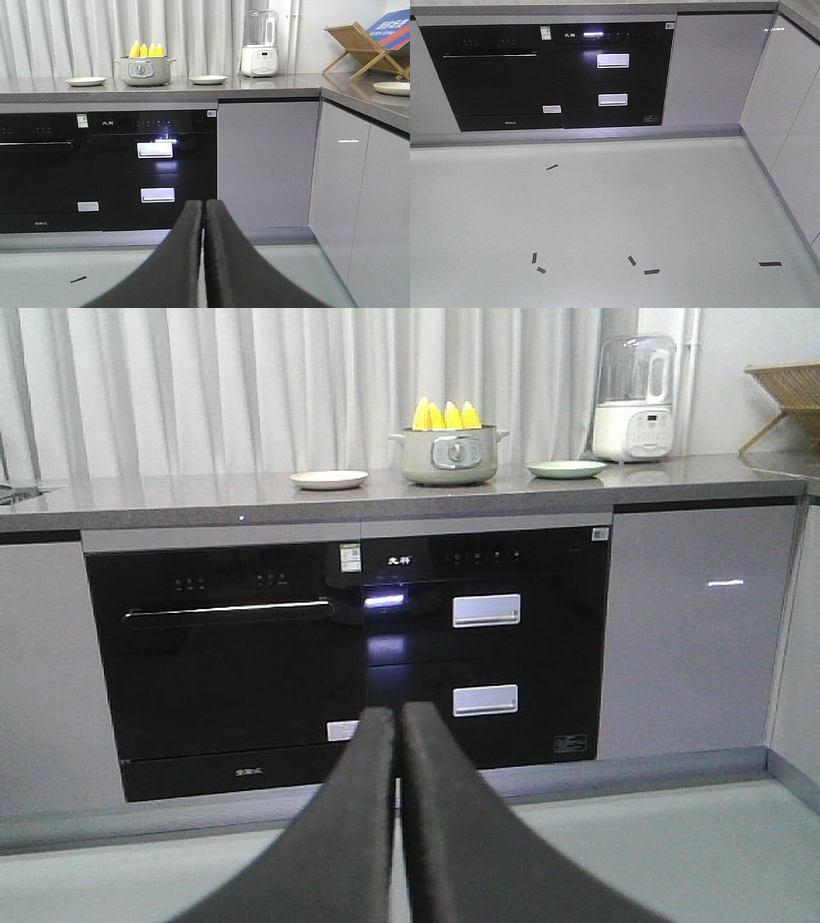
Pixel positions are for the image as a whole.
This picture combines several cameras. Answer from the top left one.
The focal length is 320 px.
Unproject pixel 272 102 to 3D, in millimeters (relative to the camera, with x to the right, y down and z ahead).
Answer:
(303, -193, 1438)

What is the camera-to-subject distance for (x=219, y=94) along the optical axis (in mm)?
1415

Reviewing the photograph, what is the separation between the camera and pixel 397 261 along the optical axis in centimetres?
90.2

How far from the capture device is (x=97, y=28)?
6.255 feet

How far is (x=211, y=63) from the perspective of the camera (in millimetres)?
2007

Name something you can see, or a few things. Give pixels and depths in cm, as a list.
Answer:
- pot (145, 72): 147.8 cm
- white blender (259, 45): 179.6 cm
- wooden rack (366, 45): 156.8 cm

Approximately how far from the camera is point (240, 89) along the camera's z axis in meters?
1.43

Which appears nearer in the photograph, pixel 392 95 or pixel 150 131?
pixel 392 95

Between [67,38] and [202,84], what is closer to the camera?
[202,84]

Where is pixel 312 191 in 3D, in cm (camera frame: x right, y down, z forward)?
(52.7, 22.9, 158.0)

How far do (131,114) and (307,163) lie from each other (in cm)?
86.6

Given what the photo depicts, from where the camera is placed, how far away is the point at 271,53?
177.9 centimetres

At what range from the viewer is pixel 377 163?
99.2 cm

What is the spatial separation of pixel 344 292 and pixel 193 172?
822 mm

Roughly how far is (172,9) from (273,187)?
3.916 feet

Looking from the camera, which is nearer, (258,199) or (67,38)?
(258,199)

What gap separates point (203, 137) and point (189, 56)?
2.370 feet

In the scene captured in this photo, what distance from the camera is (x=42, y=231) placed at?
1639mm
